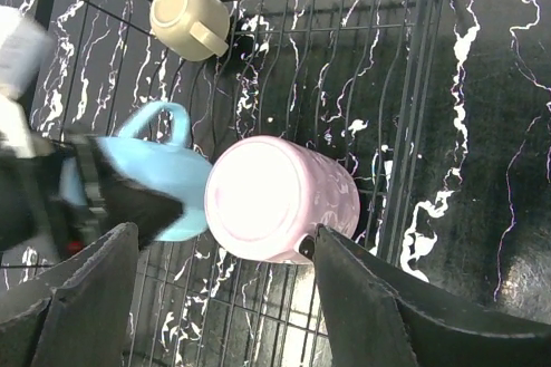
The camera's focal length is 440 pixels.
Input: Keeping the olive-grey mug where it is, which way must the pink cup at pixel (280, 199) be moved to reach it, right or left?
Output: left
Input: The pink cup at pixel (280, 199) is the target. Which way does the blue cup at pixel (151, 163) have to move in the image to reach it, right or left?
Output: right
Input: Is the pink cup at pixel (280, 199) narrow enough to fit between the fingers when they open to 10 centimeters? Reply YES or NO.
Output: YES
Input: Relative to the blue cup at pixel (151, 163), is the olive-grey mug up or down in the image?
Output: up
